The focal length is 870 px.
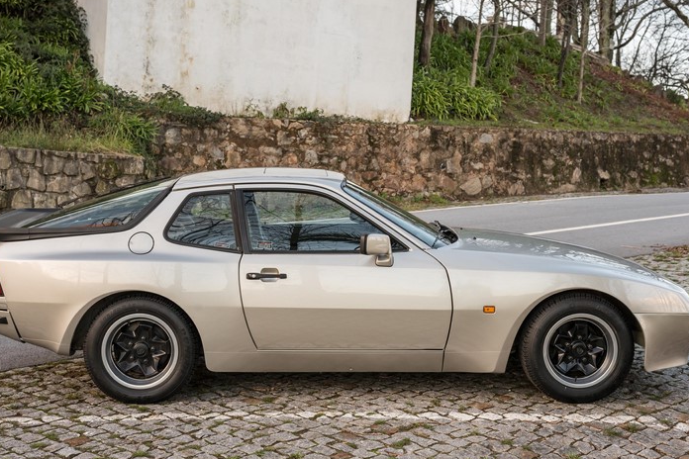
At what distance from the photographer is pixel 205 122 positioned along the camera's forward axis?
17745mm

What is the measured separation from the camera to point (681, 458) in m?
4.70

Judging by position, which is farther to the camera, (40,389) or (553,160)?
(553,160)

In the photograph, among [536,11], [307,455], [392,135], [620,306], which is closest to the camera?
[307,455]

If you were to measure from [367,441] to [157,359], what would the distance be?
4.91 ft

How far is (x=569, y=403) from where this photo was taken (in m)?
5.53

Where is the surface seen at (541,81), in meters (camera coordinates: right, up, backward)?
(6.12, 4.61, -27.04)

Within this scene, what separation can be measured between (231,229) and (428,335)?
4.68 ft

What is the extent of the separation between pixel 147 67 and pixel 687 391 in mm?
14325

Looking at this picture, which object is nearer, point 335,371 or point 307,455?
point 307,455

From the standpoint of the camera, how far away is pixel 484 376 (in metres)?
6.11

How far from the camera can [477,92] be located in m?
22.8

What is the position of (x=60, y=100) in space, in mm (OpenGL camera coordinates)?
(-5275, 2403, -16105)

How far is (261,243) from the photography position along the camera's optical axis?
18.2 ft

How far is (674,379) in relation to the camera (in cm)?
608

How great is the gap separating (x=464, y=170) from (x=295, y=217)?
15026mm

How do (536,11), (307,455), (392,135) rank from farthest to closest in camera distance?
(536,11), (392,135), (307,455)

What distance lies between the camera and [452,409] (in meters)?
5.41

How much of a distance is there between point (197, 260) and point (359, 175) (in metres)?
14.0

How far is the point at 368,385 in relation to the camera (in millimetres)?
5894

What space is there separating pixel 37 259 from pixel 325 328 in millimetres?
1871

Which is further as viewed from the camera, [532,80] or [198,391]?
[532,80]

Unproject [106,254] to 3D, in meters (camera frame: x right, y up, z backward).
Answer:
(-1.50, -0.16, -5.45)
